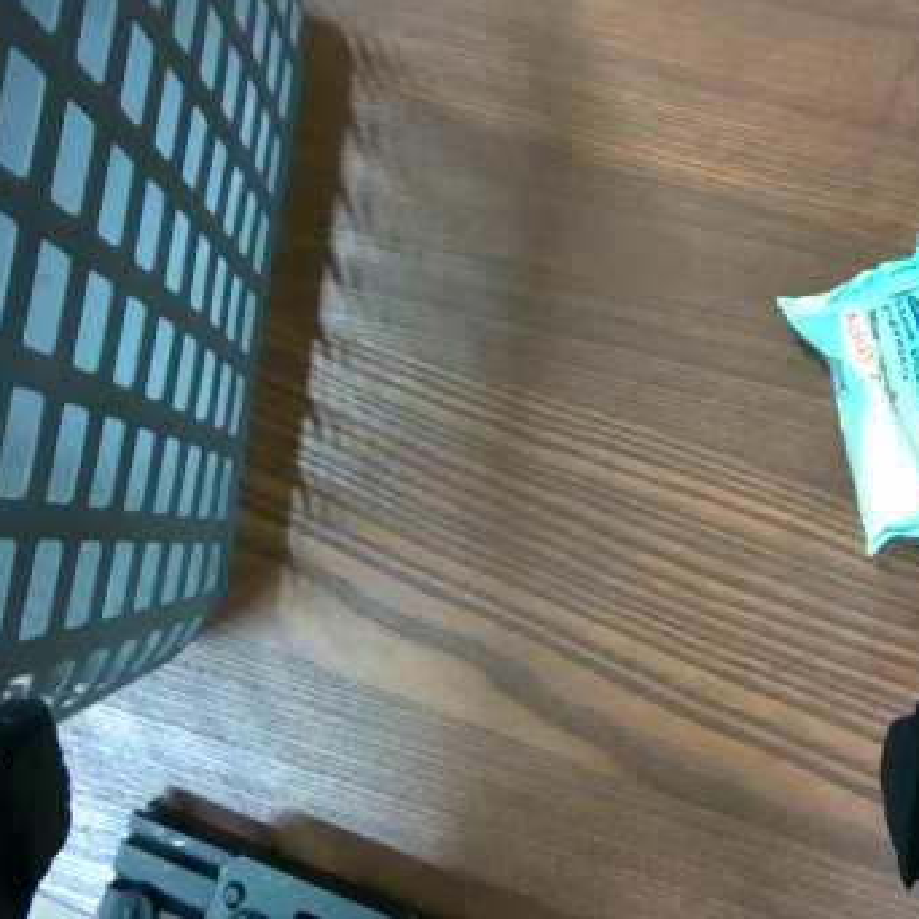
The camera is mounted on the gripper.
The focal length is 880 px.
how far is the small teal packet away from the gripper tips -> 32.5 cm
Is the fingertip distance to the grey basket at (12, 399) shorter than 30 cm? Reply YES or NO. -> YES
